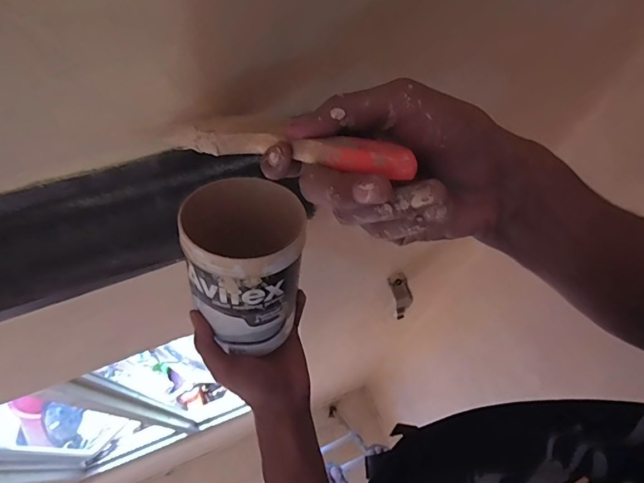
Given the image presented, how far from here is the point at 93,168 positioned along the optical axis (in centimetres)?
34.5

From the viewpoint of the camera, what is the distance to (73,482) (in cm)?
173.2

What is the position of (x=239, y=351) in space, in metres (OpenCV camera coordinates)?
(-0.079, 0.105, 0.415)

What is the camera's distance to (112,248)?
0.45 meters

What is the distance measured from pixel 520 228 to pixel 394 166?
0.334 ft

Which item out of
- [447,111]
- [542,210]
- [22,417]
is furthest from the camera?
[22,417]

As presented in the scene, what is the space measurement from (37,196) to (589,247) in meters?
0.40

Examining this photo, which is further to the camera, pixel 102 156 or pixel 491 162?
pixel 102 156

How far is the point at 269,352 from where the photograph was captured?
1.408 feet

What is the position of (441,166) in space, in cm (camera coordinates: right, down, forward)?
(6.0, -3.8, 21.9)

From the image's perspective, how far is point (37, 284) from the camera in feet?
1.47

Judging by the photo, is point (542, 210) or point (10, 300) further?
point (10, 300)

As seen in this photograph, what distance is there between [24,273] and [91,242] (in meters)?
0.07

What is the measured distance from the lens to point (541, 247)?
0.26m

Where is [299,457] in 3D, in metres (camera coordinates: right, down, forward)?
(-0.021, 0.199, 0.401)

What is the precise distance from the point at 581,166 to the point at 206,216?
49.4cm

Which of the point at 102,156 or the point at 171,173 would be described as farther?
the point at 171,173

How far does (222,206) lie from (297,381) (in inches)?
7.40

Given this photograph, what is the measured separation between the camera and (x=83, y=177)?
0.35 meters

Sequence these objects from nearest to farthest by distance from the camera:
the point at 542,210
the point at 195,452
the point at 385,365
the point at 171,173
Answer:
1. the point at 542,210
2. the point at 171,173
3. the point at 385,365
4. the point at 195,452

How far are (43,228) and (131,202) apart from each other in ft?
0.25

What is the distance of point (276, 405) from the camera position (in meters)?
0.41

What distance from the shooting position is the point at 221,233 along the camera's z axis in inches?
15.41
